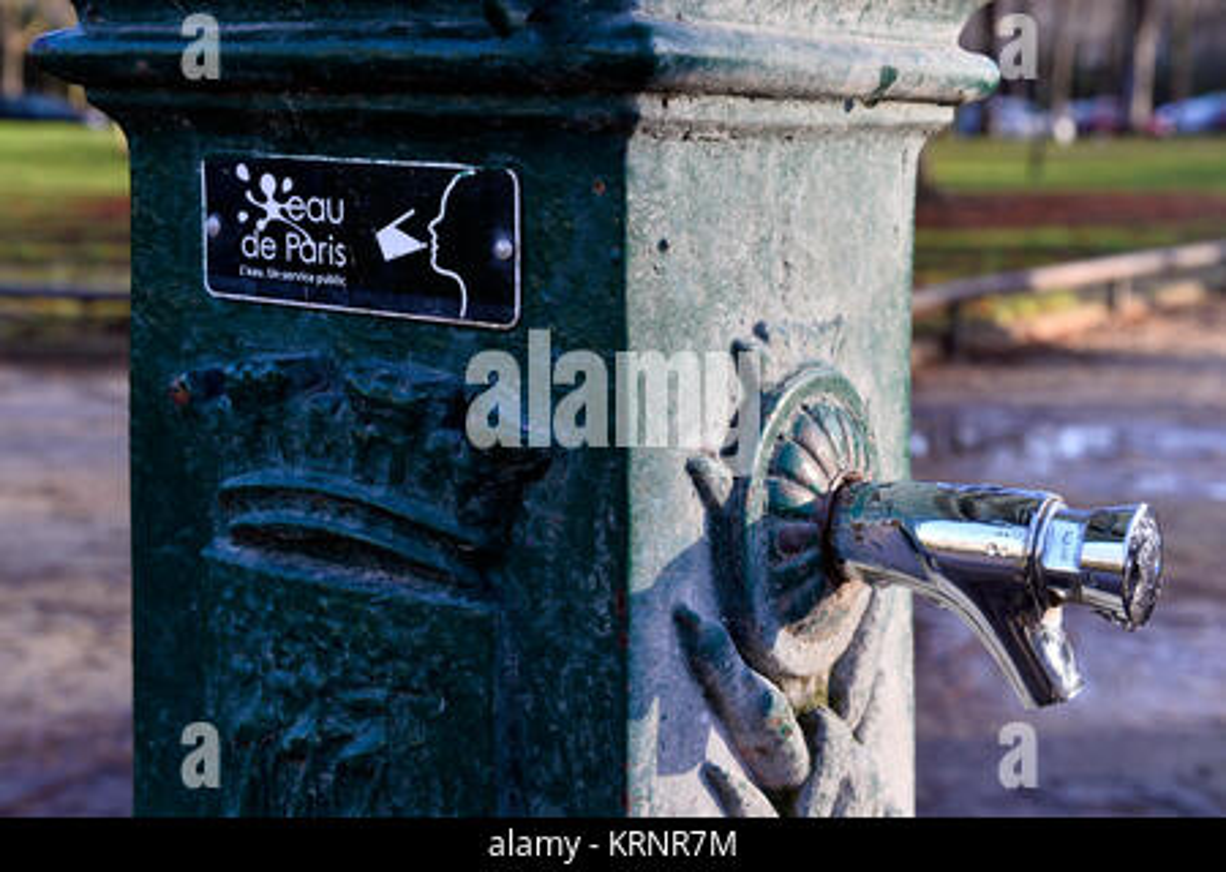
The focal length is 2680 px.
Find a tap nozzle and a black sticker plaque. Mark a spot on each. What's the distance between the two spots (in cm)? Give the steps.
Tap nozzle: pixel (1003, 565), depth ≈ 86.3 cm
Black sticker plaque: pixel (366, 238), depth ≈ 88.7 cm
Offset in the image plane ≈ 23.4 cm
Depth offset = 88.7 - 86.3 = 2.4 cm
Straight-line distance = √(offset in the image plane² + depth offset²) = √(23.4² + 2.4²) = 23.5 cm
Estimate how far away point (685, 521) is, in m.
0.856
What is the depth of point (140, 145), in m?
0.957
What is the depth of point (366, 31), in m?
0.860
